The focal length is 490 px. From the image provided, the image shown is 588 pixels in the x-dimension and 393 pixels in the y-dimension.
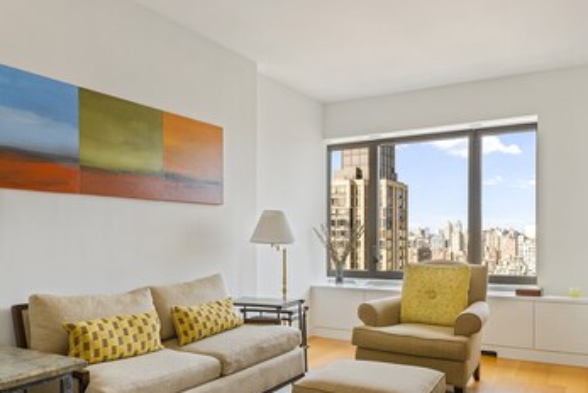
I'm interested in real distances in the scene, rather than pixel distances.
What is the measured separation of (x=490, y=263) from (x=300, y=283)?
210 centimetres

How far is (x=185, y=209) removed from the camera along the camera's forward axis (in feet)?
12.7

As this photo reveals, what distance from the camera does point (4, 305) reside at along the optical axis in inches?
105

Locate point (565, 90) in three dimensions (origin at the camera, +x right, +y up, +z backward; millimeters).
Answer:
(2652, 1018, -4747)

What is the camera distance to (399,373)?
257 cm

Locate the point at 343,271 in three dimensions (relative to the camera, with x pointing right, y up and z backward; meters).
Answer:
(0.62, -0.94, -5.93)

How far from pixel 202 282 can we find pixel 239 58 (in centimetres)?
207

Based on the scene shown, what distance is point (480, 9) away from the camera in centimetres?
353

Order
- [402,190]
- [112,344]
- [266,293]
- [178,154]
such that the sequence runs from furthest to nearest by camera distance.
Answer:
[402,190], [266,293], [178,154], [112,344]

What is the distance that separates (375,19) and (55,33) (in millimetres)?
2136

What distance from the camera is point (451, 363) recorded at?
10.5 ft

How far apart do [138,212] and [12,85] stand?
107cm

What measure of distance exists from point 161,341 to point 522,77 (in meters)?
4.23

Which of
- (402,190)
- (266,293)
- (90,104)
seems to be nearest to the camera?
(90,104)

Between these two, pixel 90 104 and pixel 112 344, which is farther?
pixel 90 104

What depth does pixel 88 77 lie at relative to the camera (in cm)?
322

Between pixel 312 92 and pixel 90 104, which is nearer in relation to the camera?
pixel 90 104

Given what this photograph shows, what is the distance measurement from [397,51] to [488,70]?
1.10m

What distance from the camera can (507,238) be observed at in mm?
5047

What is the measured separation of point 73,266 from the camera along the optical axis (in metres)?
3.04

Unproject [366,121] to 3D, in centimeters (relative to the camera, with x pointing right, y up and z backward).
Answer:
(88, 87, -591)

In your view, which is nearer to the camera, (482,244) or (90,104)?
(90,104)

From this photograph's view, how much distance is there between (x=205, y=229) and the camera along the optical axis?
13.3 ft
